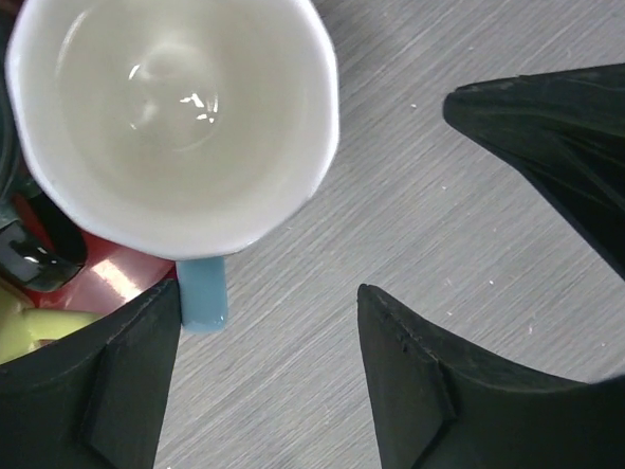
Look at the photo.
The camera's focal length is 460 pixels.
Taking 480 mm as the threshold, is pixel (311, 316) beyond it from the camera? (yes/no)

no

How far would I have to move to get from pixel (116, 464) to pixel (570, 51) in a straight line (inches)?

approx 12.2 in

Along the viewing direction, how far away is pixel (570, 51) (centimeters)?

Its depth is about 27.9 cm.

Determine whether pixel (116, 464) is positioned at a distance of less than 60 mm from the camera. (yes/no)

no

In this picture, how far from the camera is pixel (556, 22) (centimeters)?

Roughly 27.1 cm from the viewpoint.

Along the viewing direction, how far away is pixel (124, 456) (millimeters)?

Estimated at 91 mm.

